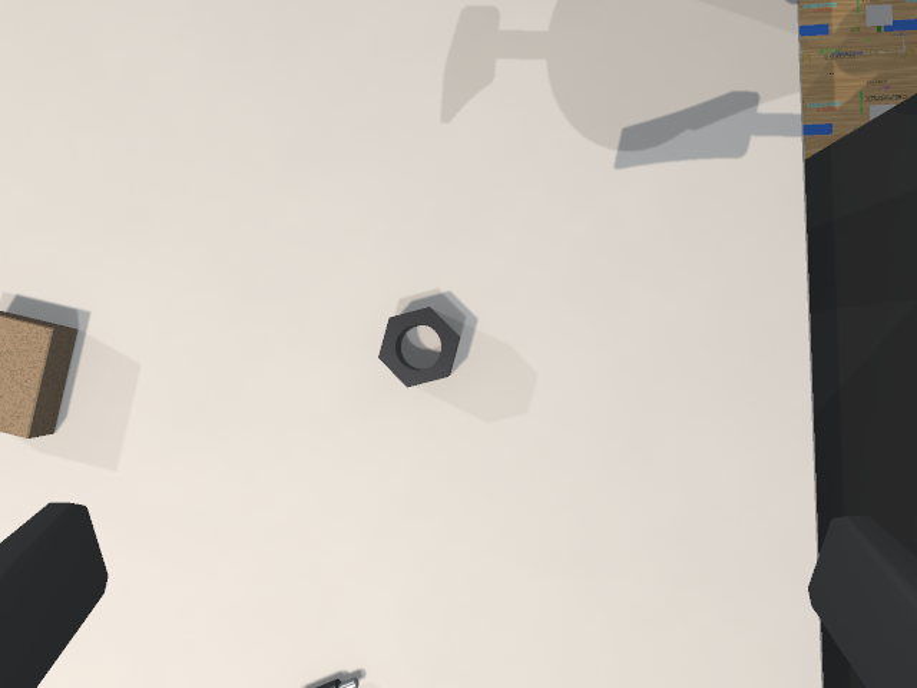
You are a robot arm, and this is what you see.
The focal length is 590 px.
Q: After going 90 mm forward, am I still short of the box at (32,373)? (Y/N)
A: Y
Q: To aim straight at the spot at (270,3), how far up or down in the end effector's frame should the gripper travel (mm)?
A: 100 up
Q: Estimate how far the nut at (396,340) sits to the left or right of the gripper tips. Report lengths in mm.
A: 35 to the left
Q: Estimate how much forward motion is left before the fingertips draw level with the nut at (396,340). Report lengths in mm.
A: 220
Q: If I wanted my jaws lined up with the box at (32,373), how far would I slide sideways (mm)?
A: 235 to the left
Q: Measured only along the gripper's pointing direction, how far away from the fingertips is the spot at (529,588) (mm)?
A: 179
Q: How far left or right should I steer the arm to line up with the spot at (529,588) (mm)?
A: 38 to the right
